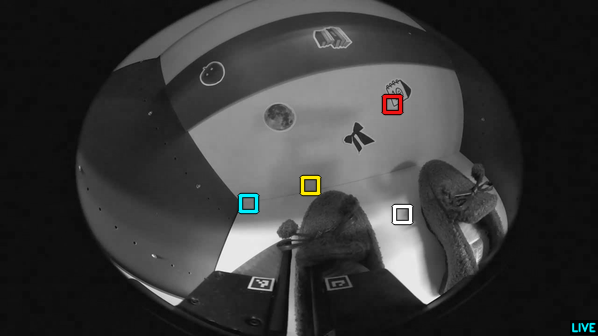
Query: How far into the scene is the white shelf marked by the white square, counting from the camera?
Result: around 0.160 m
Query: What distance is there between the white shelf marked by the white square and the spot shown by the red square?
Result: around 0.175 m
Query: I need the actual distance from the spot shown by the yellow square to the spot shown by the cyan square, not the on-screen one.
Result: around 0.141 m
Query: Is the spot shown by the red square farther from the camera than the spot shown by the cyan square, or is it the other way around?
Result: the spot shown by the cyan square
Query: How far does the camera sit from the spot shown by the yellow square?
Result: around 0.260 m
